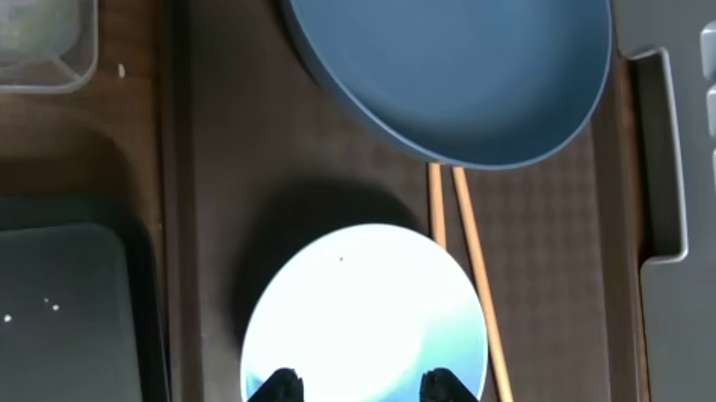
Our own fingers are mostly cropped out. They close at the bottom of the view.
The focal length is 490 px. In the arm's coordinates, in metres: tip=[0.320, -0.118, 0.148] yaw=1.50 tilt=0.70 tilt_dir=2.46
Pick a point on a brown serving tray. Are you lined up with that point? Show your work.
Brown serving tray: pixel (283, 174)
Going straight down, the gripper lands at: (214, 317)
Error right in the image: about 0.031 m
Error up in the image: about 0.071 m
Image right, in the arm's axes = (cos(yaw), sin(yaw)) = (cos(1.50), sin(1.50)) = (0.071, 0.997)
Image up, in the arm's axes = (-sin(yaw), cos(yaw)) = (-0.997, 0.071)
Move = error right * image right + error up * image up = 0.031 * (0.071, 0.997) + 0.071 * (-0.997, 0.071) = (-0.069, 0.036) m
Target = tip + move = (0.320, -0.118) + (-0.069, 0.036) = (0.251, -0.082) m
Length of the move = sqrt((-0.069)^2 + 0.036^2) = 0.078 m
Lined up (within 0.02 m)? 0.078 >= 0.02, so no
